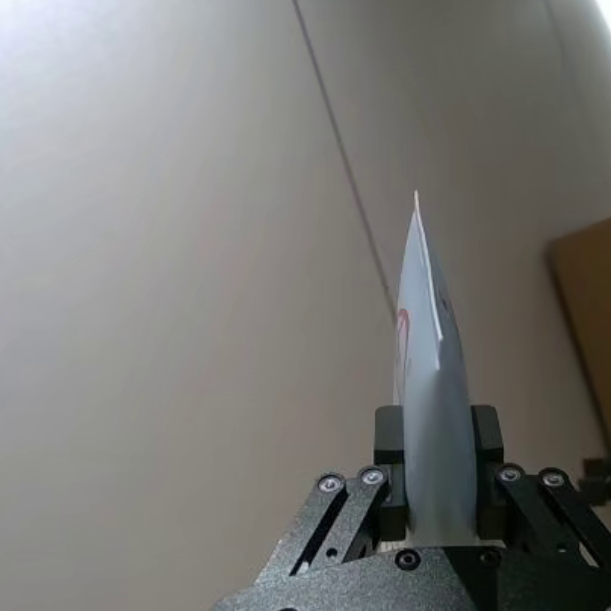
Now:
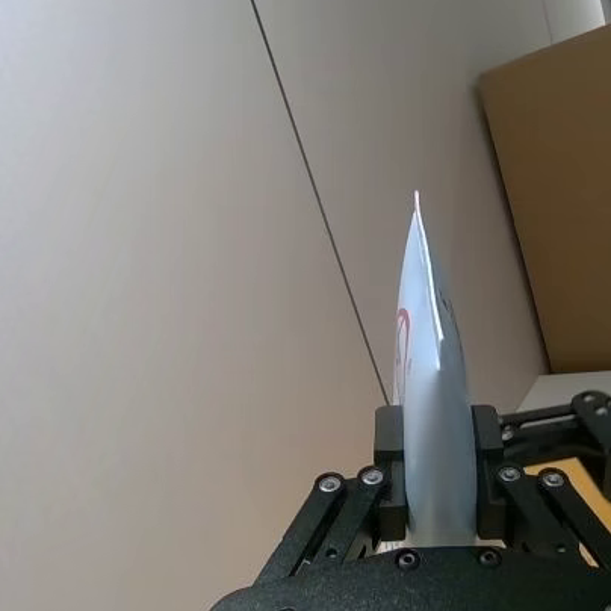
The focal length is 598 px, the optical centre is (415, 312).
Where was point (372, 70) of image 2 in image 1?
[454, 239]
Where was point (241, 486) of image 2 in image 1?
out of view
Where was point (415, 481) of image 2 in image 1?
moved
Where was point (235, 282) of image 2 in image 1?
[330, 422]
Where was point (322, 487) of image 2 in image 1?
on the gripper
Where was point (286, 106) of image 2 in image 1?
[381, 270]
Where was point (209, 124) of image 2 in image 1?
[317, 285]
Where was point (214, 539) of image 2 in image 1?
out of view
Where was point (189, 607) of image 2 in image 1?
out of view
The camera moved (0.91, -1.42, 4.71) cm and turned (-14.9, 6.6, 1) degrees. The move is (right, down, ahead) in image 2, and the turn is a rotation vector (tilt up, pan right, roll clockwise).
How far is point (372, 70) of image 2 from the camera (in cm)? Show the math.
In image 1: (454, 239)
Lens distortion: small
Without the rotation = (454, 239) rotated by (14.9, -6.6, -1) degrees = (382, 72)
Disparity in x = 382 - 372 = 10 px
Pixels from centre = 382 - 415 = -33 px
Depth = (focal length * move right - pixels from centre * move ahead) / disparity = (598 * 0.91 - (-33) * 4.71) / 10 = (544.18 - (-155.43)) / 10 = 699.61 / 10 = 70.0 cm
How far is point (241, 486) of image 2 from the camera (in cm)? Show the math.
In image 1: out of view, so can't triangulate
Estimated depth ≈ 47.9 cm
